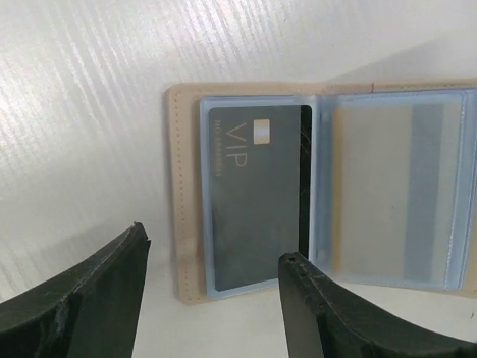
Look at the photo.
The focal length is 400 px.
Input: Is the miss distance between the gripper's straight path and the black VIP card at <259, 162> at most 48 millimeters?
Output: Yep
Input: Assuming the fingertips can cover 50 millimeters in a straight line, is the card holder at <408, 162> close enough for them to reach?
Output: Nope
